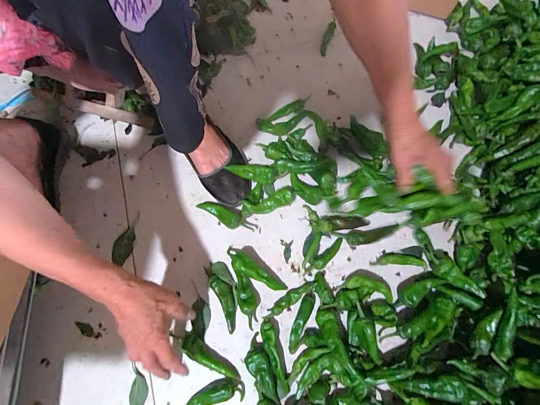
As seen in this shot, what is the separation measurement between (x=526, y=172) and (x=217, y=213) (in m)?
0.501

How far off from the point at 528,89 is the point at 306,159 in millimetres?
410

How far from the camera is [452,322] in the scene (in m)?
0.429

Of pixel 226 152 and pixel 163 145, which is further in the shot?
pixel 163 145

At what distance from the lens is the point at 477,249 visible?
451 mm

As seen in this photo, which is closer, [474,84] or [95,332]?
[95,332]

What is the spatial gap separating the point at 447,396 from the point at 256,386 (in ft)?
0.837

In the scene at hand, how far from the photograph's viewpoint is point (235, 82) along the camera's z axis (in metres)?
0.619

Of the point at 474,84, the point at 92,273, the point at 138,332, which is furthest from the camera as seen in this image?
the point at 474,84

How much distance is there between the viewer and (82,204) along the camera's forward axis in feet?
1.774

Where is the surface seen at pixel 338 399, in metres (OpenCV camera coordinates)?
(0.098, 0.281, 0.403)

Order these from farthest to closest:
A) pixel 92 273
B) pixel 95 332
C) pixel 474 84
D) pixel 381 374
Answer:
pixel 474 84, pixel 95 332, pixel 381 374, pixel 92 273

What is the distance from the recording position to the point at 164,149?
0.568 m

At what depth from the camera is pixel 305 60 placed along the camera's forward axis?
2.071 feet

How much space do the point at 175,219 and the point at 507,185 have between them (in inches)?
22.54

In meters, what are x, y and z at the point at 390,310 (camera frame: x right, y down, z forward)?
(0.187, 0.166, 0.436)

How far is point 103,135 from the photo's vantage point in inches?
23.02

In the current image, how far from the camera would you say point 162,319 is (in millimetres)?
352

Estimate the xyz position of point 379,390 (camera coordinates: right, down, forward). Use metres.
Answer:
(0.166, 0.283, 0.426)

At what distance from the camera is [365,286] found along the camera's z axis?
0.447 m

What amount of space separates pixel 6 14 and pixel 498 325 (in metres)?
0.620

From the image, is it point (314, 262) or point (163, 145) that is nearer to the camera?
point (314, 262)

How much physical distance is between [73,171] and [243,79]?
0.397 m
